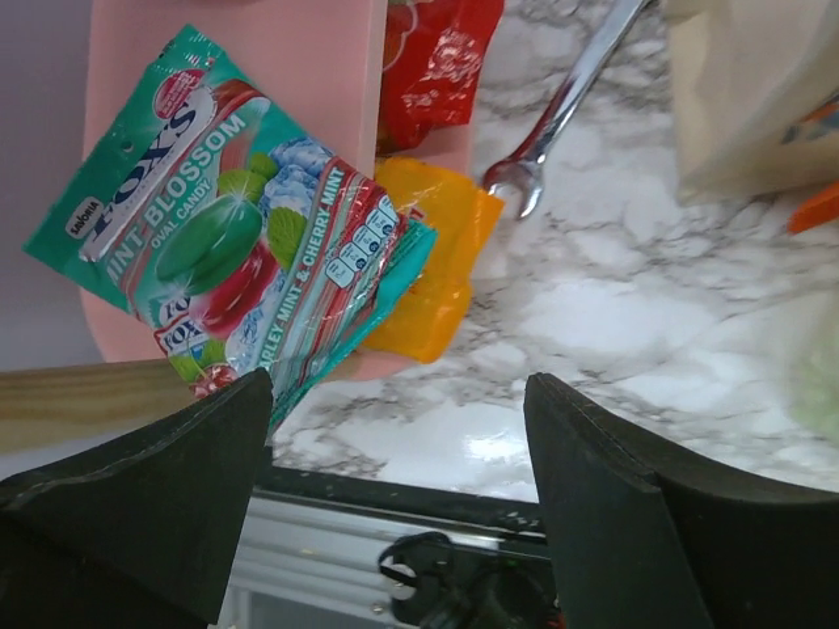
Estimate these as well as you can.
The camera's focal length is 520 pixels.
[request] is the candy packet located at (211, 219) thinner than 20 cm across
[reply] yes
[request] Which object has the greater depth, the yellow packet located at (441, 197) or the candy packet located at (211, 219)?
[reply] yellow packet
